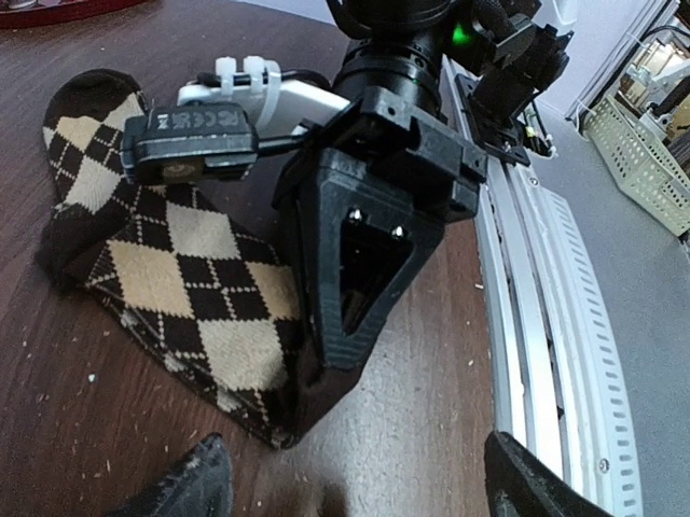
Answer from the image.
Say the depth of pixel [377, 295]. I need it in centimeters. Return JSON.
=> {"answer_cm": 15.2}
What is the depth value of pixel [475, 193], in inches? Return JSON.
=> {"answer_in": 5.8}
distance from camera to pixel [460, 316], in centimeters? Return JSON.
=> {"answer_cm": 21.1}
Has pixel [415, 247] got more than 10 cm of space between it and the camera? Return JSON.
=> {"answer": true}
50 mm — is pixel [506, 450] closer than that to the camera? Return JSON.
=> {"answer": false}
